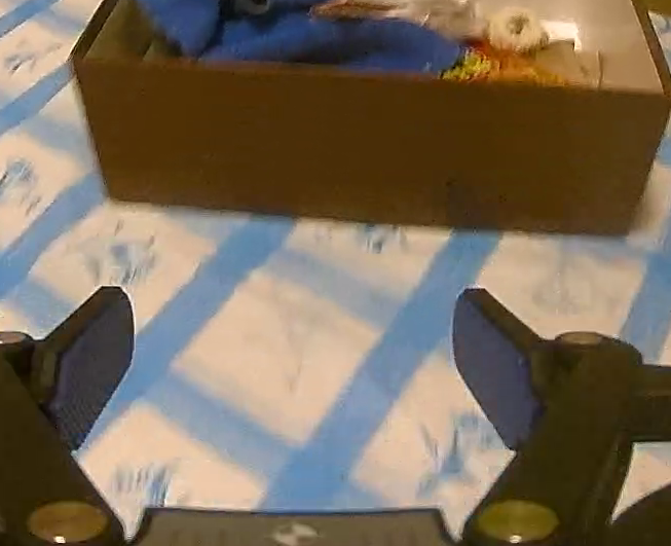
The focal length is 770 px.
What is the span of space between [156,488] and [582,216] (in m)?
0.291

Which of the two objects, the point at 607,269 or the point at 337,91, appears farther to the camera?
the point at 607,269

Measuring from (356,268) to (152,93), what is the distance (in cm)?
15.7

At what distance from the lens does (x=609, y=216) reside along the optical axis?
455mm

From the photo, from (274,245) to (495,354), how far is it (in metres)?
0.359

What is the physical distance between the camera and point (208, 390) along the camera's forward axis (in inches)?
16.15

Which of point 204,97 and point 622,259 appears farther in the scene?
point 622,259

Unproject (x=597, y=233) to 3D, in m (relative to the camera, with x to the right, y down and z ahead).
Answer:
(0.166, -0.020, 0.468)

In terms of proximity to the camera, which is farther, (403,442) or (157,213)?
(157,213)

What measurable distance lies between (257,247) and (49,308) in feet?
0.434

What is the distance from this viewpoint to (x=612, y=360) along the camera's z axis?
0.099 meters

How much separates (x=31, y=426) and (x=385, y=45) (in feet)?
1.561

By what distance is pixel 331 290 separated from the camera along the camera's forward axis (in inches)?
17.72

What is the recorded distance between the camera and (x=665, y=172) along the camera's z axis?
1.652 ft

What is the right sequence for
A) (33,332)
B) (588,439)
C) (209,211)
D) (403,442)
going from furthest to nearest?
(209,211), (33,332), (403,442), (588,439)

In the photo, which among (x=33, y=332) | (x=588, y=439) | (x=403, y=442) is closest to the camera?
(x=588, y=439)

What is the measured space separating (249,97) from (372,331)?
0.484 feet

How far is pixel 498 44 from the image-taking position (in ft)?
1.770

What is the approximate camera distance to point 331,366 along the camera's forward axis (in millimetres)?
419

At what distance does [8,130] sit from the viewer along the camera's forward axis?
1.762 feet

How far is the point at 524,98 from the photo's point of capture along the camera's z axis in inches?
15.31

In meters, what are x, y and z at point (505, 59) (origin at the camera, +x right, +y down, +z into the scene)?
(0.125, -0.153, 0.536)

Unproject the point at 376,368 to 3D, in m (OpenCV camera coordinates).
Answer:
(0.022, 0.053, 0.418)
